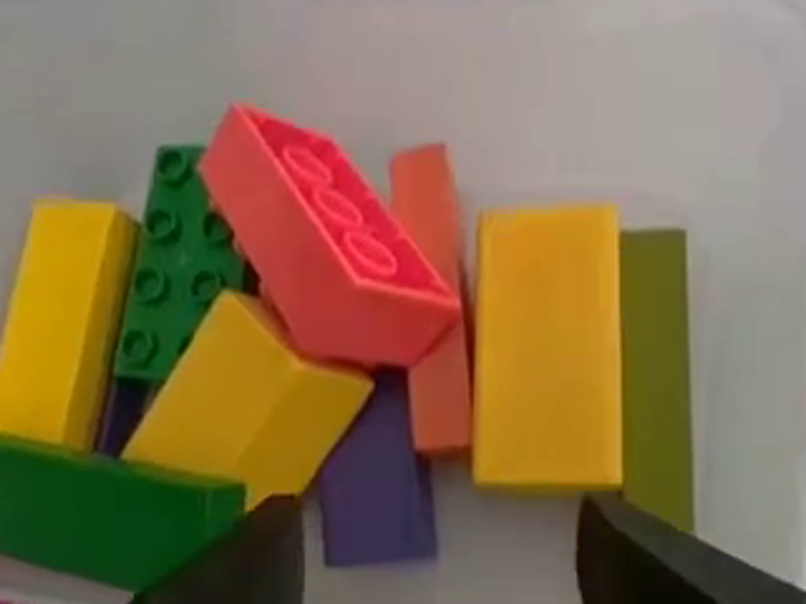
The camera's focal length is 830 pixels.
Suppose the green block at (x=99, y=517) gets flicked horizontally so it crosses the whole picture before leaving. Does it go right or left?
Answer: right
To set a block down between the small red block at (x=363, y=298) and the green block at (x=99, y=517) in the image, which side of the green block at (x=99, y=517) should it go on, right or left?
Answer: right
